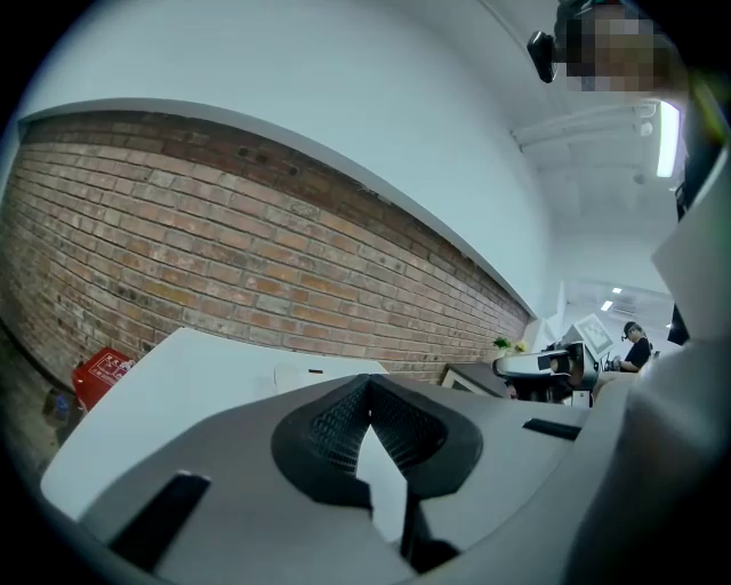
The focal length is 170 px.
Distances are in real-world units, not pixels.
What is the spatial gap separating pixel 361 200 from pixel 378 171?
14.6 cm

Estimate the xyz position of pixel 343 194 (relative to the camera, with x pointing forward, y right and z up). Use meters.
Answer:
(0.579, -0.085, 0.357)

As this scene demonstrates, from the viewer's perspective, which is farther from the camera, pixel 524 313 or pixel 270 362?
pixel 524 313

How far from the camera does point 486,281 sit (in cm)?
110.2

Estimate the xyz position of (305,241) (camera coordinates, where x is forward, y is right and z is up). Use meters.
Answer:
(0.557, -0.208, 0.172)

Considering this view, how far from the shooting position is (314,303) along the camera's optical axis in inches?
23.86

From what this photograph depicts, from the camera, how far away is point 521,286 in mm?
1190

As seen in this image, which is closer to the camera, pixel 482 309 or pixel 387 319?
pixel 387 319

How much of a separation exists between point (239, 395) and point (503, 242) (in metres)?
1.43

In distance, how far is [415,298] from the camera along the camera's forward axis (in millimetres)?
813

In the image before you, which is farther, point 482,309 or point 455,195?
point 482,309

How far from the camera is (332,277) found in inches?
24.44

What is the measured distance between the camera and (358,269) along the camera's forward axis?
65.9cm

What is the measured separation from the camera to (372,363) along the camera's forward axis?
0.73 meters

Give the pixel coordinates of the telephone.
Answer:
(314, 370)

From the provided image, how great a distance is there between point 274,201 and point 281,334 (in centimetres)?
45.4

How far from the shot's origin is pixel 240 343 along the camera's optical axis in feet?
1.64

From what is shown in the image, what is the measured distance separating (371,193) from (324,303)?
1.520 ft
